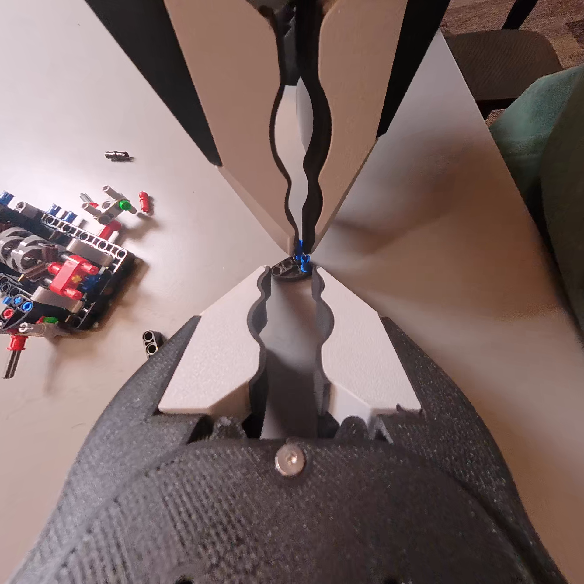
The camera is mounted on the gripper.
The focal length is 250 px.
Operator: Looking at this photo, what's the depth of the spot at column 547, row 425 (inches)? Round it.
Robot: I'd estimate 5 in.
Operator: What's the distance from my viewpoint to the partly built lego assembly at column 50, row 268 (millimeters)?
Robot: Depth: 141 mm.
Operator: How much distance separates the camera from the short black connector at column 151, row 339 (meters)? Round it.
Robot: Around 0.14 m.
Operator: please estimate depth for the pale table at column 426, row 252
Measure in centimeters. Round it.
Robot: The camera is 15 cm from the pale table at column 426, row 252.
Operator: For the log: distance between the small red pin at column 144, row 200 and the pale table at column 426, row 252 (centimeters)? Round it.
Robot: That's roughly 19 cm.
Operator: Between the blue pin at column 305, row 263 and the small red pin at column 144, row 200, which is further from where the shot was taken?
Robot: That's the small red pin.
